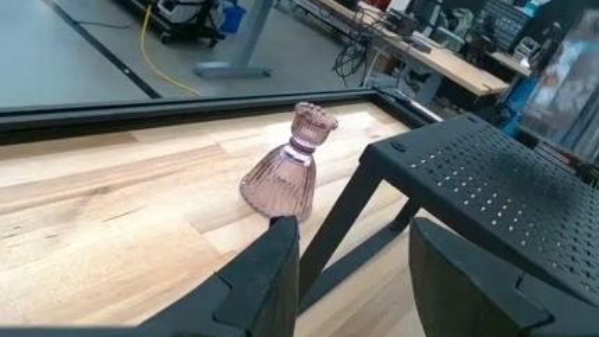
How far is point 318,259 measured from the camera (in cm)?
26.5

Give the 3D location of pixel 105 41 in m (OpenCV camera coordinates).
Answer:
(-1.151, -0.756, 2.697)

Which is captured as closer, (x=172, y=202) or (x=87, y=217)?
(x=87, y=217)

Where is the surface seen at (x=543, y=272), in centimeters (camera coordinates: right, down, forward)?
(10.9, 4.6, 19.7)

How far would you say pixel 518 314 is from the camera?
0.061 metres

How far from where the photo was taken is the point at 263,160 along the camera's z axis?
40.5cm

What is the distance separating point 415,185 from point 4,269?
0.222 meters

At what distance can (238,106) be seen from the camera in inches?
20.39

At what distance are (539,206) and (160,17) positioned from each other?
317.2cm

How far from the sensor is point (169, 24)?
3057 millimetres

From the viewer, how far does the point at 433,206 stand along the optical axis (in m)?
0.220

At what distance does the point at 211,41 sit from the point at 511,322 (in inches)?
141.62

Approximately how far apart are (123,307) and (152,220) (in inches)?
3.11

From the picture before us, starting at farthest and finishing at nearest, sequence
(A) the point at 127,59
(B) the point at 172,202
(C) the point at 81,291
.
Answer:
(A) the point at 127,59, (B) the point at 172,202, (C) the point at 81,291

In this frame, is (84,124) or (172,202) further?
(84,124)

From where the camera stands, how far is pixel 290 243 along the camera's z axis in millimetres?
89

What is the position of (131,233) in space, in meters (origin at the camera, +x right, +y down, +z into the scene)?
(-0.112, 0.043, 0.305)

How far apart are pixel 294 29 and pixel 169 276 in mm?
4756

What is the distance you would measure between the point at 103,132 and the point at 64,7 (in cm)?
294.2

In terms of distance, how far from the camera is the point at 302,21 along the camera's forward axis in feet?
16.980

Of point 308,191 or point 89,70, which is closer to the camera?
point 308,191

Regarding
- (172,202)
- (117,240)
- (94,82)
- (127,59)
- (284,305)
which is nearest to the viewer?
(284,305)

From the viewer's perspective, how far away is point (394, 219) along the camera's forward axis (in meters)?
0.462
